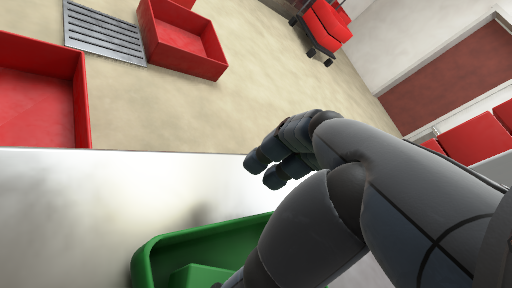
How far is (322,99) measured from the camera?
3237mm

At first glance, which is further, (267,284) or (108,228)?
(108,228)

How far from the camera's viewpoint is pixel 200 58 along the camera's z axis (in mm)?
1638

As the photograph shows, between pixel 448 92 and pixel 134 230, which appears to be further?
pixel 448 92

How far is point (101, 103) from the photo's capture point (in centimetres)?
119.5

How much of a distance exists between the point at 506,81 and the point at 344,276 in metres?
5.514

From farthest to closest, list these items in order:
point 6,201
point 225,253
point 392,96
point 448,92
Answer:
point 392,96 > point 448,92 > point 225,253 > point 6,201

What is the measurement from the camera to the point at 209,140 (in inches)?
60.25

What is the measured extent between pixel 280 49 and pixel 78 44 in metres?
2.397

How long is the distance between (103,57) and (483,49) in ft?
19.137

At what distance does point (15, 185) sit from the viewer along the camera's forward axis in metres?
0.124

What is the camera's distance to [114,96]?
1262 mm

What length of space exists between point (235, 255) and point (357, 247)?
0.130 m

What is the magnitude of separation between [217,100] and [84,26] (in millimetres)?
849

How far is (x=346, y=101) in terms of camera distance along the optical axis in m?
3.901

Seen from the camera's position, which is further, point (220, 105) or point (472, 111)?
point (472, 111)

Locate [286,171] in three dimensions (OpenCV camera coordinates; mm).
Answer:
(21, 19, 168)

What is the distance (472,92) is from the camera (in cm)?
446.7

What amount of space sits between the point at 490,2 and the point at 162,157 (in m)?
6.155

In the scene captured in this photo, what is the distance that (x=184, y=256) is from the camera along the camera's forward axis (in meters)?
0.155

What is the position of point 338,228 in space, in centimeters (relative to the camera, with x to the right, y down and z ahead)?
(2.2, 2.3, 6.7)

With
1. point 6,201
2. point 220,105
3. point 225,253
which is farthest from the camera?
point 220,105

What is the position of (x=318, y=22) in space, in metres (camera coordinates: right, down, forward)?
(0.944, -1.835, 3.767)
